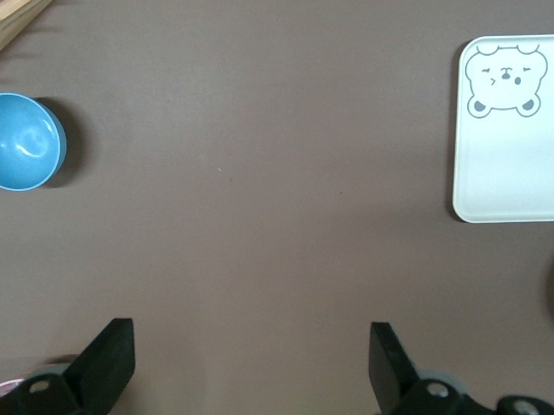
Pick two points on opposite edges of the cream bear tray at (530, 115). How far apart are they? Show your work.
Physical size: about 26.6 cm
Opposite edges: (529, 36), (529, 220)
Apparent size = 220 - 36 = 184 px
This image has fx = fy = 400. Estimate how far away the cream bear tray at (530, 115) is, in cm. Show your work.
Distance = focal length * physical size / apparent size = 400 * 26.6 / 184 = 57.8 cm
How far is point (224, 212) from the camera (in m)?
0.612
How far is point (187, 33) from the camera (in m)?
0.569
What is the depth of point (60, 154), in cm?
56.1
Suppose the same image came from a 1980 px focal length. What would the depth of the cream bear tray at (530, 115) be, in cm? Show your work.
Distance = focal length * physical size / apparent size = 1980 * 26.6 / 184 = 286.2 cm
